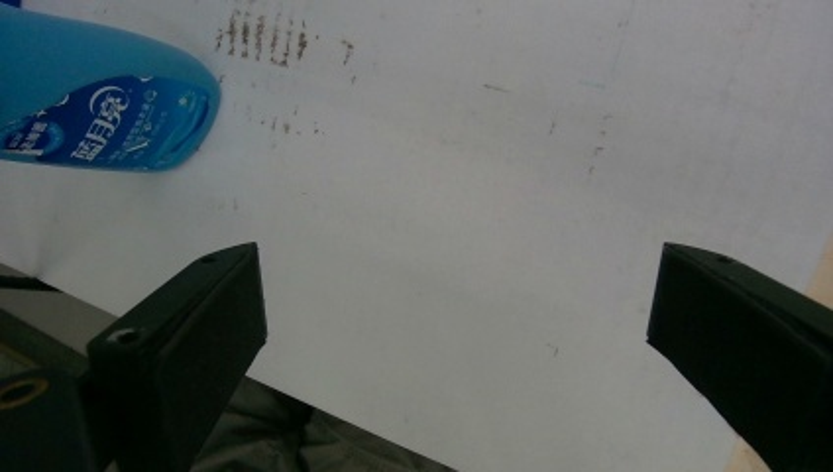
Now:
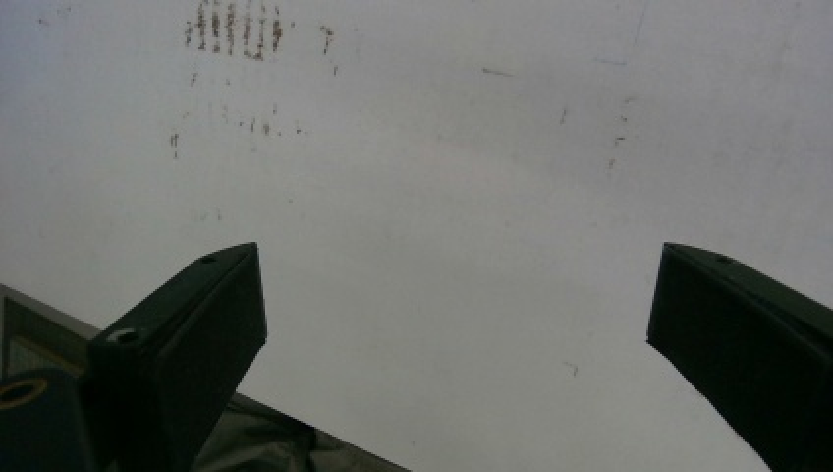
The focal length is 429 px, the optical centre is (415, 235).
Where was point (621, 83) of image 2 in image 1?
[601, 102]
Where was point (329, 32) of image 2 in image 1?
[349, 45]
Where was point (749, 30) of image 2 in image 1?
[704, 65]
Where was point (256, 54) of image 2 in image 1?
[281, 61]
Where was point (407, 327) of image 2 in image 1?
[406, 311]
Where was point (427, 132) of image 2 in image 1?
[433, 137]
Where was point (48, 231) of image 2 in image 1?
[63, 215]
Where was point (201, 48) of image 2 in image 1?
[230, 53]
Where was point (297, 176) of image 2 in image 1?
[312, 171]
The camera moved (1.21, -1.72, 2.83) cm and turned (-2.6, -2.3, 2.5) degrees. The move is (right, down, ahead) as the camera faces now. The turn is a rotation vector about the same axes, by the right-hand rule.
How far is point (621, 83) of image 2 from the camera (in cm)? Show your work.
In image 1: (601, 102)
Lens distortion: small
Without the rotation = (601, 102) rotated by (2.6, 2.3, -2.5) degrees = (618, 69)
Shift in y = 69 - 83 = -14 px
Pixels from centre = 69 - 235 = -166 px
Depth = (focal length * move down - pixels from centre * move ahead) / shift = (429 * (-1.72) - (-166) * 2.83) / (-14) = (-737.88 - (-469.78)) / (-14) = -268.1 / (-14) = 19.2 cm
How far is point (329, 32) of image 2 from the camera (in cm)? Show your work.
In image 1: (349, 45)
Lens distortion: small
Without the rotation = (349, 45) rotated by (2.6, 2.3, -2.5) degrees = (357, 25)
Shift in x = 357 - 329 = 28 px
Pixels from centre = 357 - 415 = -58 px
Depth = (focal length * move right - pixels from centre * move ahead) / shift = (429 * 1.21 - (-58) * 2.83) / 28 = (519.09 - (-164.14)) / 28 = 683.23 / 28 = 24.4 cm
